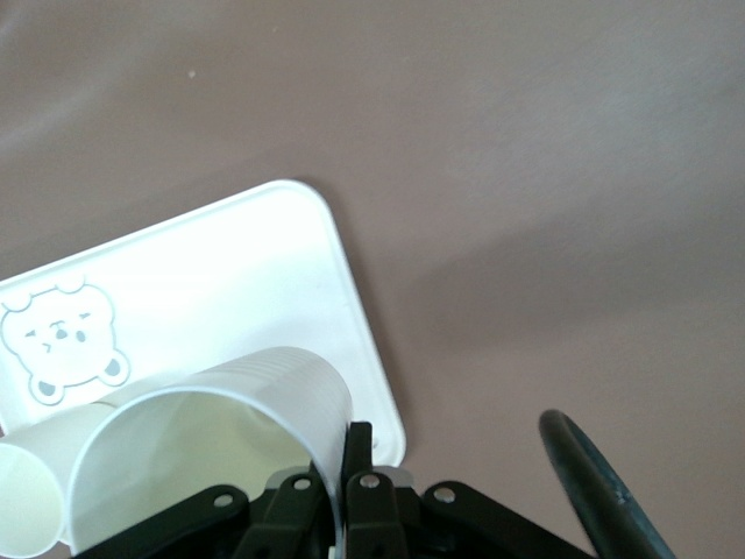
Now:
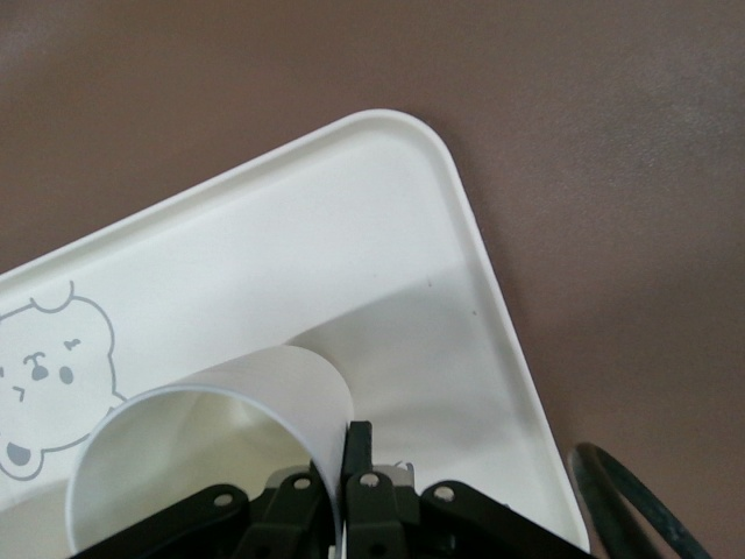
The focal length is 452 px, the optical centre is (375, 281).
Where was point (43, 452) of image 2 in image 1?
[65, 387]
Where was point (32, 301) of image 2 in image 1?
[55, 285]
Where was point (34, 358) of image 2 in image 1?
[57, 324]
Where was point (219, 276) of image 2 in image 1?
[186, 275]
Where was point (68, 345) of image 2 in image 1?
[81, 316]
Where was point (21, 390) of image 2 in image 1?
[48, 345]
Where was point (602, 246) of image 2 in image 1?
[422, 267]
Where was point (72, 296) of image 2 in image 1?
[84, 284]
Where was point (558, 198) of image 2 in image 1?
[397, 236]
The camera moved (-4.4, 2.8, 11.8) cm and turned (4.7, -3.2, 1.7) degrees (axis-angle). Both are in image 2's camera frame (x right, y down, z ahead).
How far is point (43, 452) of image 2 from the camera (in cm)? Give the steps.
Same point in image 1: (65, 387)
Lens distortion: small
Corrected for the turn = (65, 387) rotated by (-4.7, 3.2, -1.7) degrees = (98, 431)
Parallax in x = 98 - 43 = 55 px
Pixels from centre = 98 - 375 = -277 px
Depth = (focal length * move right - pixels from centre * move ahead) / parallax = (452 * (-4.4) - (-277) * 11.8) / 55 = (-1988.8 - (-3268.6)) / 55 = 1279.8 / 55 = 23.3 cm
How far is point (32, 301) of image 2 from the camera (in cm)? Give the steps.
Same point in image 1: (55, 285)
Lens distortion: small
Corrected for the turn = (55, 285) rotated by (-4.7, 3.2, -1.7) degrees = (91, 330)
Parallax in x = 91 - 32 = 59 px
Pixels from centre = 91 - 375 = -284 px
Depth = (focal length * move right - pixels from centre * move ahead) / parallax = (452 * (-4.4) - (-284) * 11.8) / 59 = (-1988.8 - (-3351.2)) / 59 = 1362.4 / 59 = 23.1 cm
